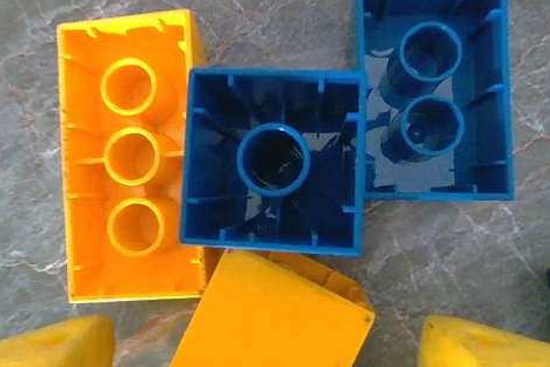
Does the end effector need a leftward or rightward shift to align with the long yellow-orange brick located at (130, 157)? left
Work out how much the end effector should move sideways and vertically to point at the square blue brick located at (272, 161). 0.1 cm to the right and 2.7 cm up
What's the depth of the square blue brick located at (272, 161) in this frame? 10.7 cm
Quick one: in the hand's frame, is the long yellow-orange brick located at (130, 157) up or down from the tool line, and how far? 2.6 cm up
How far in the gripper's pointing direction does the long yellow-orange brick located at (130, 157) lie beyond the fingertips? 3.2 cm
